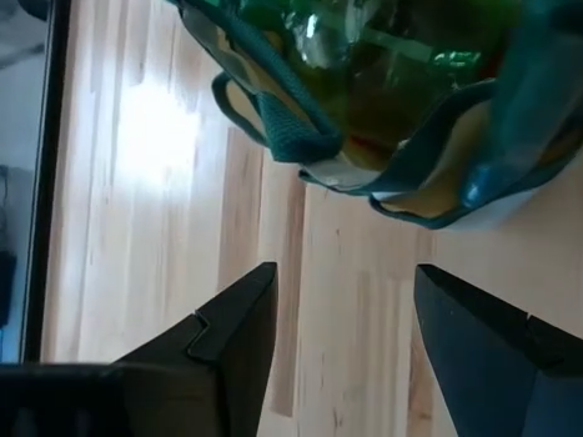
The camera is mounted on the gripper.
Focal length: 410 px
### TCP to the bag seen at (427, 93), side/vertical/depth components?
That's 3.7 centimetres to the right, 4.7 centimetres up and 7.0 centimetres forward.

